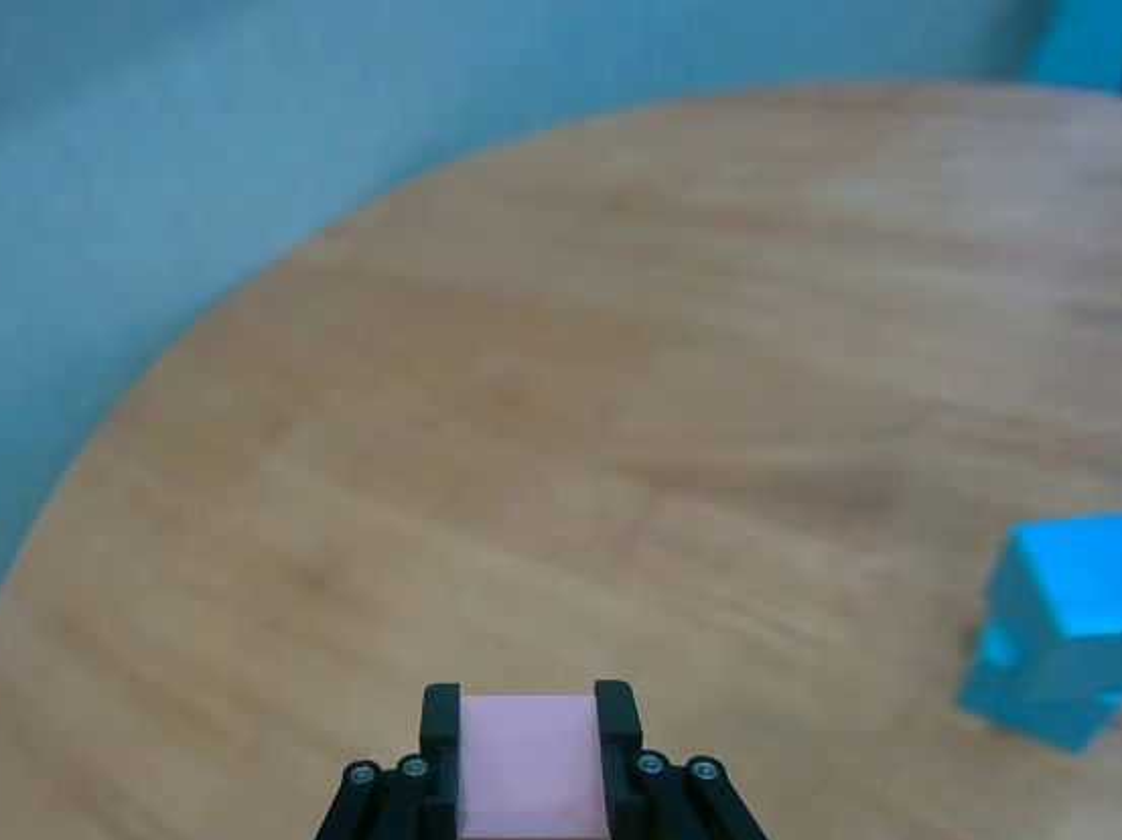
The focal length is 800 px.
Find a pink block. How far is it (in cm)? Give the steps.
Position in the image: (530, 749)
Opposite edges: (461, 777), (601, 777)
Apparent size = 601 - 461 = 140 px
Real size ≈ 2.7 cm
Distance = focal length * real size / apparent size = 800 * 2.7 / 140 = 15.4 cm
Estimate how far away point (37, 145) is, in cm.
35.4
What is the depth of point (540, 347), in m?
0.35
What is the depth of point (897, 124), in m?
0.40
